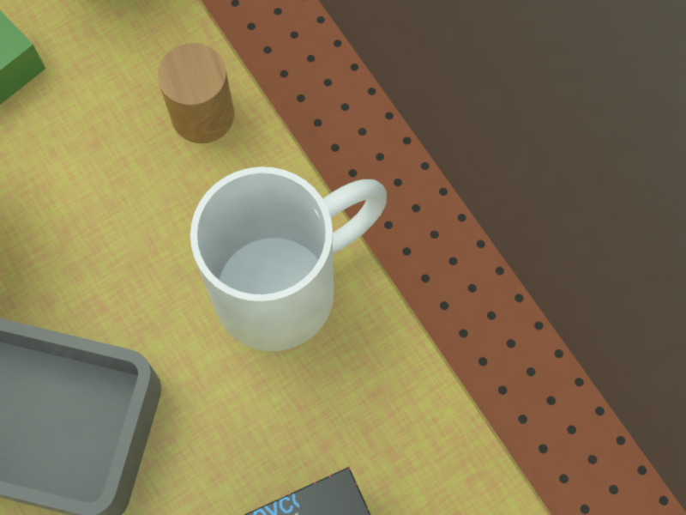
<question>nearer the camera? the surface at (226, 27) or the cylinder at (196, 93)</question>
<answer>the cylinder at (196, 93)</answer>
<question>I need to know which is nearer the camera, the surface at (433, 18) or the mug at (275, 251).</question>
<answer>the mug at (275, 251)</answer>
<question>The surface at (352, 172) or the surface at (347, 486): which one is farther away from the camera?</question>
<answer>the surface at (352, 172)</answer>
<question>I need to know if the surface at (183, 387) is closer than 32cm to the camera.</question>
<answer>no</answer>
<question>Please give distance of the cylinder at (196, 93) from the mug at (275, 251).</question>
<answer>about 9.4cm</answer>
